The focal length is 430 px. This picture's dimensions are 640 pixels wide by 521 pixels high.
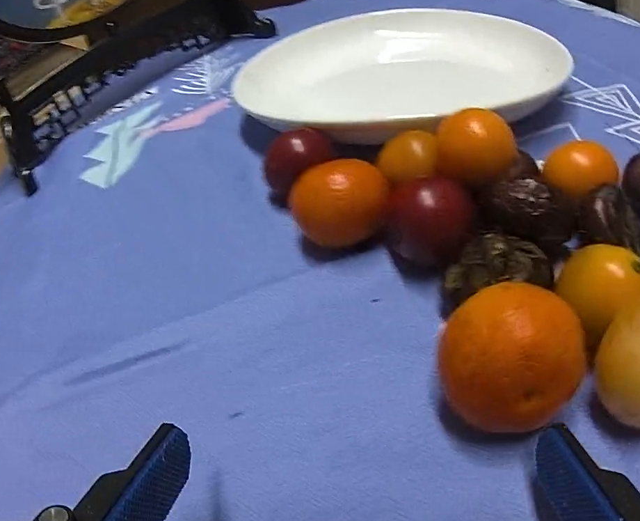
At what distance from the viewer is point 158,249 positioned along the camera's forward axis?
0.238 m

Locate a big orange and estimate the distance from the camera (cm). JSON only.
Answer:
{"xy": [511, 357], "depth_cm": 10.0}

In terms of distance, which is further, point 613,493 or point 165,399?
point 165,399

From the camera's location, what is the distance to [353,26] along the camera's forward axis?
38.1cm

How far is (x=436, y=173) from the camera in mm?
186

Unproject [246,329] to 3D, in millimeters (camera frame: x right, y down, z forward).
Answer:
(-32, 29, 180)

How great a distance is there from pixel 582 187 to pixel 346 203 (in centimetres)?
10.9

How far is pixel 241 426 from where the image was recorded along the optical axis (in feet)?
0.483

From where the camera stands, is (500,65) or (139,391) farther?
(500,65)

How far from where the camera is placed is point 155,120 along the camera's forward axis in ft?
1.315

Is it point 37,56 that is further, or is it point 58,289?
point 37,56

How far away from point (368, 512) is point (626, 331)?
0.095 meters

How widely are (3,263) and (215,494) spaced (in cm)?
30.6

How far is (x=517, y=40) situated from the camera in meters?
0.311

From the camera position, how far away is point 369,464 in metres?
0.126

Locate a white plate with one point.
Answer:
(542,82)

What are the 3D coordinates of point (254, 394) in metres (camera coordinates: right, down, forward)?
(-0.026, 0.050, 0.156)

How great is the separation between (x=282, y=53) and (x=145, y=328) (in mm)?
276

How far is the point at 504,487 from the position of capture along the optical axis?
109 millimetres
